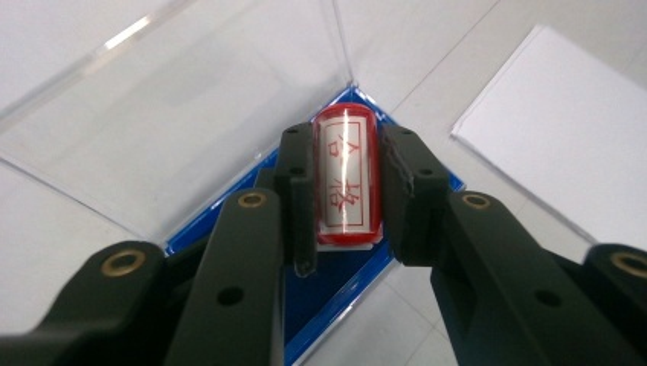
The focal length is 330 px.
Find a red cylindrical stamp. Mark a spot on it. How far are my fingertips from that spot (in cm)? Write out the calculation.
Where the fingertips would meet: at (338, 168), depth ≈ 10.8 cm
Red cylindrical stamp: at (348, 209), depth ≈ 10.3 cm
Forward = object depth − fingertip depth = 10.3 − 10.8 = -0.5 cm
Right of the fingertips ≈ 0.3 cm
Down from the fingertips ≈ 1.3 cm
Distance = √(forward² + right² + down²) = √((-0.5)² + 0.3² + 1.3²) = 1.4 cm
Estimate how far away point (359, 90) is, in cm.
18.5
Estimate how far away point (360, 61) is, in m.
0.211
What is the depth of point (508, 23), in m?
0.221
